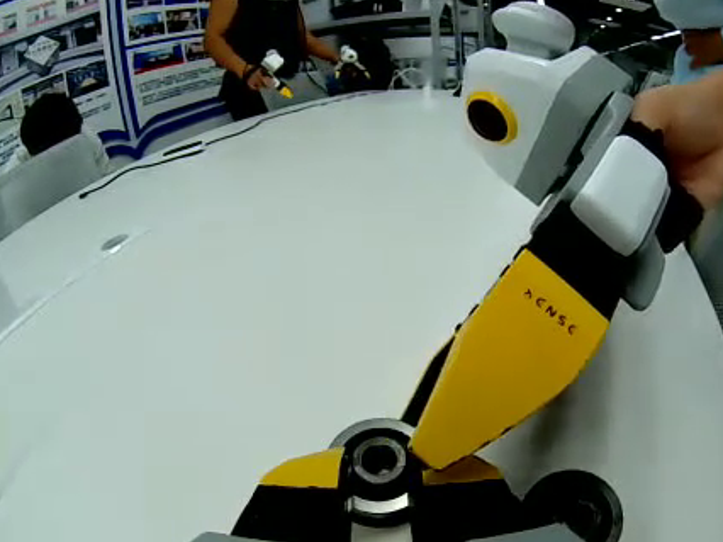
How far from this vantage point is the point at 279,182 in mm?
456

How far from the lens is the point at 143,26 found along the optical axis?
60.18 inches

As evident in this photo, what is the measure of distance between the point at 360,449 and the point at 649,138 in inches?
5.81

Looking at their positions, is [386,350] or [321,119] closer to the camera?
[386,350]

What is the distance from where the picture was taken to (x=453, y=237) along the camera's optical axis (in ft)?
0.94

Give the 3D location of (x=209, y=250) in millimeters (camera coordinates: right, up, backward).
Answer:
(-140, 20, -311)

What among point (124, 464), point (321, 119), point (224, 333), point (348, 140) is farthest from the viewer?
point (321, 119)

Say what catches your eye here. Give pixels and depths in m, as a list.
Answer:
- wheel (379, 459): 0.119 m

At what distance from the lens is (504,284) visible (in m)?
0.08

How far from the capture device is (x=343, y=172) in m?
0.46

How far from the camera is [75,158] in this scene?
73.2cm

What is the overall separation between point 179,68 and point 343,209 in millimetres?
2344

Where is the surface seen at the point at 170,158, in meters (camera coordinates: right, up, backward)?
(-0.456, 0.270, -0.741)

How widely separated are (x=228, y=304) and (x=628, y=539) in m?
0.27

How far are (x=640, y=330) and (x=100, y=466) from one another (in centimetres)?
32.3

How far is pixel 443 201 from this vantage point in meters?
0.35

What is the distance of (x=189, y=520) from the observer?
11.2cm

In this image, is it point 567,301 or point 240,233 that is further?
point 240,233
